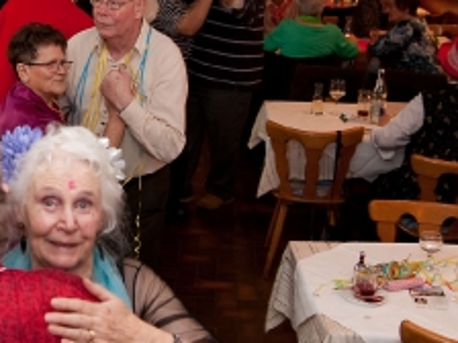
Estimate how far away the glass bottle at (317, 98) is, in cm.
553.3
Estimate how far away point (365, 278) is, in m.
3.06
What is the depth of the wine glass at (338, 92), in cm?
564.8
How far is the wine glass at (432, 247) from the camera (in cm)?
332.4
